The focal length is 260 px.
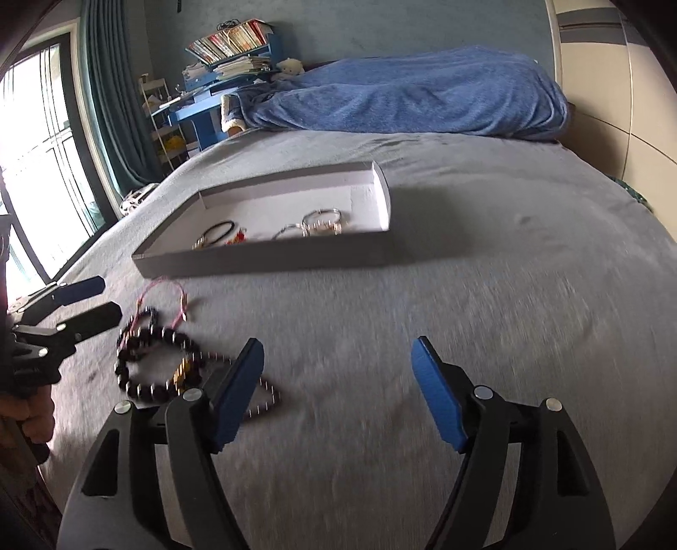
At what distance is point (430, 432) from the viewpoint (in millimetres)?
114

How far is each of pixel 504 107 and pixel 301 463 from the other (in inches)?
38.20

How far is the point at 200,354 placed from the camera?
6.55 inches

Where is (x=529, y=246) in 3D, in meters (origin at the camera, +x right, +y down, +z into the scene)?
(0.202, -0.033, 0.215)

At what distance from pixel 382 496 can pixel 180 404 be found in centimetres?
10.0

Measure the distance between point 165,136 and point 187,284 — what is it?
2224 millimetres

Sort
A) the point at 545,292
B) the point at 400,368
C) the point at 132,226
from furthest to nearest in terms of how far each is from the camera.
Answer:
the point at 132,226
the point at 545,292
the point at 400,368

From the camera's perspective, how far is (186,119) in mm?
1337

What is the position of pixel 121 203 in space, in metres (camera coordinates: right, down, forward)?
(-1.584, -0.551, 1.389)

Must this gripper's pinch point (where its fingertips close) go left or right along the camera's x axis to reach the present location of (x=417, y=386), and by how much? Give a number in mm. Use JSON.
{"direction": "right", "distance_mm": 47}

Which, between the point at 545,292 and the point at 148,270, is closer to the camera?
the point at 545,292

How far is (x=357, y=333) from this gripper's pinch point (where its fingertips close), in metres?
0.047

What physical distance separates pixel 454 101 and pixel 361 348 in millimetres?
922

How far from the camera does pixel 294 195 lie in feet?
1.198

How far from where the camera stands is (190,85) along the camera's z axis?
4.323 ft

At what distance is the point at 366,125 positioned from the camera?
2.658 ft

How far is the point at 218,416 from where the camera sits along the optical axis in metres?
0.064

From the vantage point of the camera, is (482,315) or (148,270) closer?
(482,315)

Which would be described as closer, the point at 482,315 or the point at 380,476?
the point at 380,476

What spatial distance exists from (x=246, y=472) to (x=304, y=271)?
16.9 centimetres

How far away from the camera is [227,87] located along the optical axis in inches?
43.57

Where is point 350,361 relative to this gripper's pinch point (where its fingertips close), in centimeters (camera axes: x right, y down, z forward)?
(0.8, 1.6, 2.8)

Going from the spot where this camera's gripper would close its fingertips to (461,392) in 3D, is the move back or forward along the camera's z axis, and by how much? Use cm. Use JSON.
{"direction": "back", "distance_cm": 5.8}

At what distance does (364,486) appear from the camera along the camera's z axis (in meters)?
0.097

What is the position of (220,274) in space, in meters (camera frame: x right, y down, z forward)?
(-0.114, -0.003, 0.243)

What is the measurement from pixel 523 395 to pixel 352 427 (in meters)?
0.105

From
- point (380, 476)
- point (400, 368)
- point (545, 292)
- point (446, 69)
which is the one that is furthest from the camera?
point (446, 69)
